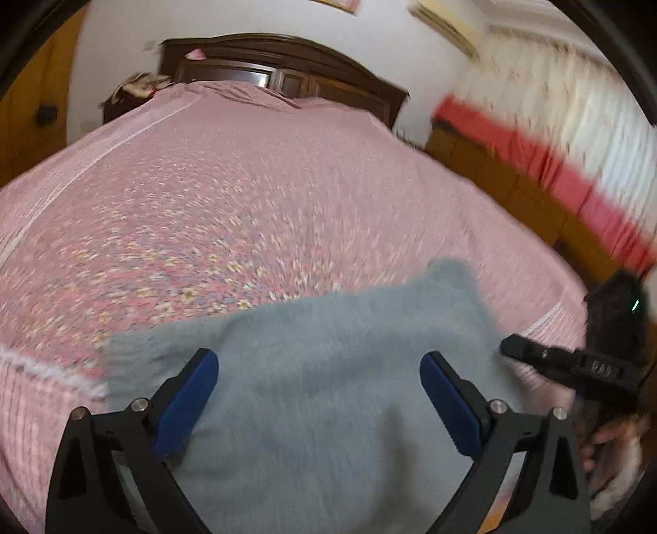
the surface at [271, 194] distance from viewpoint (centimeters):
30
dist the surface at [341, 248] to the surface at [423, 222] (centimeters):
21
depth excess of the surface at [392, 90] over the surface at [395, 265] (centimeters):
147
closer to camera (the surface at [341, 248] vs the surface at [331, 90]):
surface at [341, 248]
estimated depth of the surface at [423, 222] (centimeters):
38
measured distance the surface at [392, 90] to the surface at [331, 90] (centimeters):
62
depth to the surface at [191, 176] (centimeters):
29
